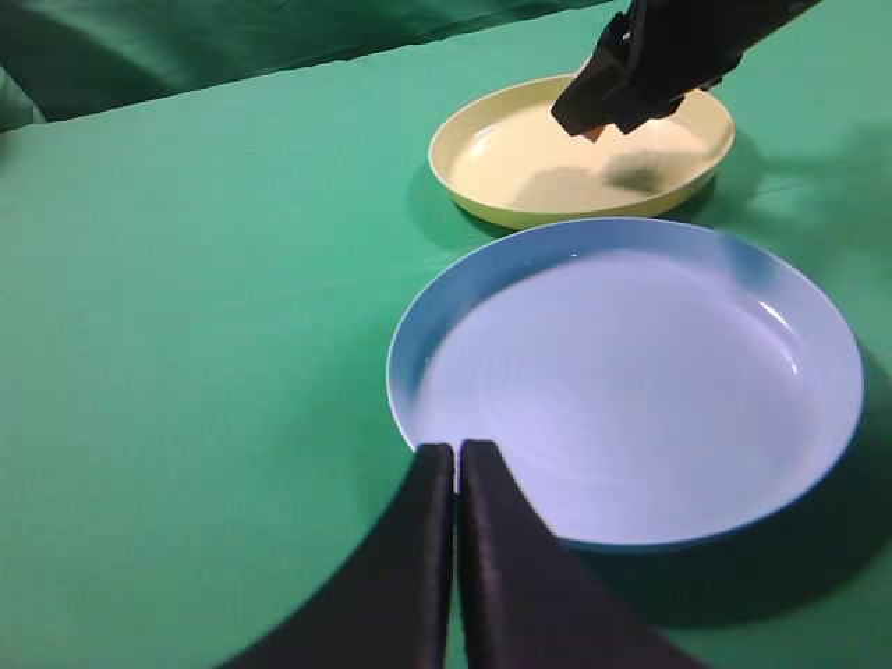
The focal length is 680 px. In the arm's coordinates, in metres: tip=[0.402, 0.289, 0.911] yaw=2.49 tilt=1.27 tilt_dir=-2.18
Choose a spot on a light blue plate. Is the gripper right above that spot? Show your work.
Light blue plate: at (418, 335)
Spot straight below the gripper: below the image
Offset right in the image ≈ -0.033 m
Offset up in the image ≈ 0.180 m
Image right, in the arm's axes = (cos(yaw), sin(yaw)) = (cos(2.49), sin(2.49)) = (-0.795, 0.606)
Image up, in the arm's axes = (-sin(yaw), cos(yaw)) = (-0.606, -0.795)
Move = offset right * image right + offset up * image up = -0.033 * (-0.795, 0.606) + 0.180 * (-0.606, -0.795) = (-0.083, -0.163) m
New position = tip + move = (0.402, 0.289) + (-0.083, -0.163) = (0.319, 0.126) m
Distance to move = sqrt((-0.083)^2 + (-0.163)^2) = 0.183 m
Lined up (within 0.02 m)? 0.183 >= 0.02, so no
